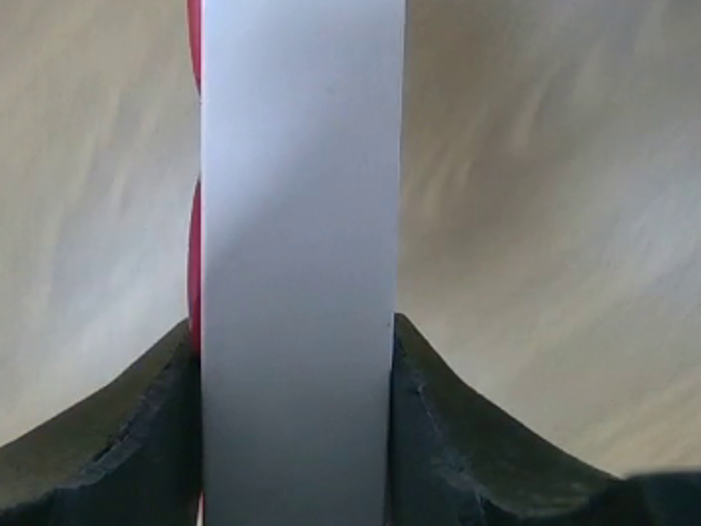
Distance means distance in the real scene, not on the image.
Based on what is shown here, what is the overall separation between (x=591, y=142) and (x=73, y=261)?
6.71 inches

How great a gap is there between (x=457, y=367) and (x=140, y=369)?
0.156 metres

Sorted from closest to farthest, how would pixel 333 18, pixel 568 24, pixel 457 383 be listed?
pixel 333 18 → pixel 457 383 → pixel 568 24

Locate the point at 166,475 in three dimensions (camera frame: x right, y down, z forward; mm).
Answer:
(-24, 27, 101)

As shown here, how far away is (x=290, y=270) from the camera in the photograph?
0.100 meters

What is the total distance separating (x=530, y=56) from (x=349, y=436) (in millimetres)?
153

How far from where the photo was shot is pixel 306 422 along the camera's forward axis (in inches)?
4.27

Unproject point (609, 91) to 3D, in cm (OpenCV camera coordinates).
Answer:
(7.5, -5.0, 22.6)

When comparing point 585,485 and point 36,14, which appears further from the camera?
point 36,14

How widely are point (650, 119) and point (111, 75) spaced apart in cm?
16.4

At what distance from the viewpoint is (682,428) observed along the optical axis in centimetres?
25.2

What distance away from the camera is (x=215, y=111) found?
0.091 m

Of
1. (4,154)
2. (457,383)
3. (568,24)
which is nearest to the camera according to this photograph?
(457,383)

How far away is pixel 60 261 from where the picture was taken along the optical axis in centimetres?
26.0

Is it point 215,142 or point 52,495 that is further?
point 215,142

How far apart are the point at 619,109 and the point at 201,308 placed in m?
0.165

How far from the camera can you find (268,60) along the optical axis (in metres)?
0.088

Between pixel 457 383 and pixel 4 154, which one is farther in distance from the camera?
pixel 4 154

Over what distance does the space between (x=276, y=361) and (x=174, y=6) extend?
0.530 feet

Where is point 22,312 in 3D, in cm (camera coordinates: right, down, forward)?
(-11.4, 1.7, 26.7)

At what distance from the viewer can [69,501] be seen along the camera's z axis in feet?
0.214

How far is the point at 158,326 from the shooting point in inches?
10.34

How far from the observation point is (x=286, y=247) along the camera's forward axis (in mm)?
99
